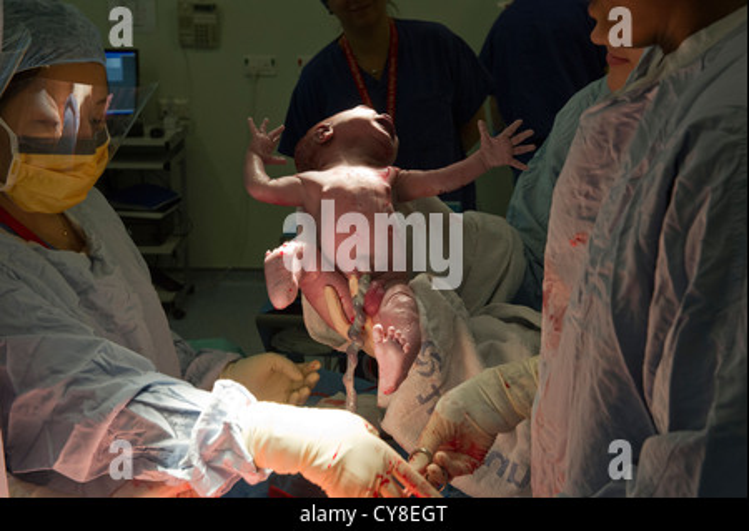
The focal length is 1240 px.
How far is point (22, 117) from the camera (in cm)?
150.4
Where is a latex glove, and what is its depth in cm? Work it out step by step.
Pixel: (330, 451)
Edges: (253, 423), (438, 493)
Size in the image = √((438 - 253)² + (493 - 423)²) = 198 px
Actual size ≈ 21.8 cm
Depth = focal length × actual size / size in the image = 1240 × 21.8 / 198 = 136.5 cm
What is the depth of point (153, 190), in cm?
160.1
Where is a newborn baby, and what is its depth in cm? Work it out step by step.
Pixel: (368, 193)
Edges: (365, 107), (381, 390)
Size in the image = √((381 - 365)² + (390 - 107)²) = 283 px
Actual size ≈ 32.8 cm
Depth = focal length × actual size / size in the image = 1240 × 32.8 / 283 = 143.7 cm
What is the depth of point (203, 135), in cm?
151.8
